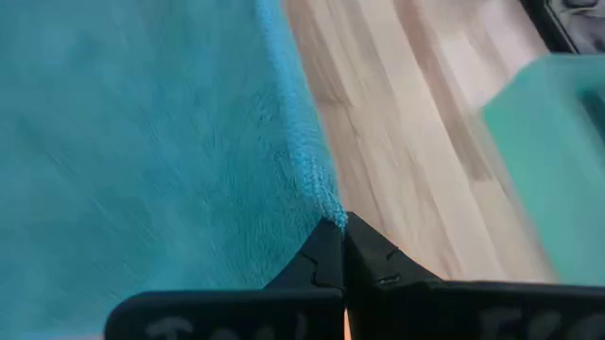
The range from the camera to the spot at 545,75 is 263mm.
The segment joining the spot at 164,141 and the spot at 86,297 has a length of 96mm.
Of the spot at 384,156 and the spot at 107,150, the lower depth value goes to the spot at 107,150.
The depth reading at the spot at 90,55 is 202mm.
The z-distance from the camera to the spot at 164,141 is 196mm.
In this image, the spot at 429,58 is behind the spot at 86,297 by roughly 164mm.
